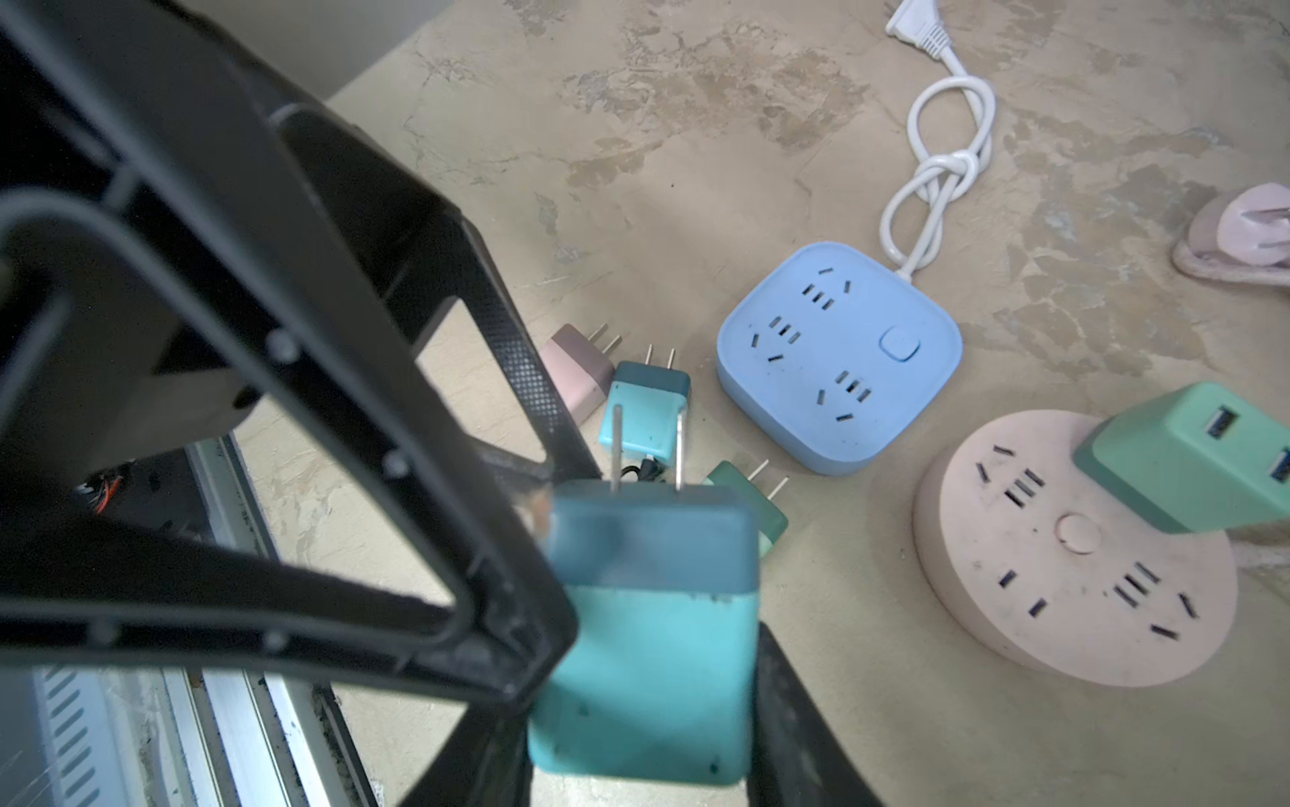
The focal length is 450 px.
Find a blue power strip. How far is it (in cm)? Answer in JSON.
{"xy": [840, 348], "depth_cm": 22.3}
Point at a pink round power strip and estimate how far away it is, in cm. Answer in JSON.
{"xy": [1104, 600], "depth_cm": 17.3}
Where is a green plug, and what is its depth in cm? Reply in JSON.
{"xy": [772, 522], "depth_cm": 20.4}
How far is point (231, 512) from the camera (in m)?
0.28
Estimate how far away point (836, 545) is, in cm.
22.1
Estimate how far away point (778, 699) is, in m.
0.07
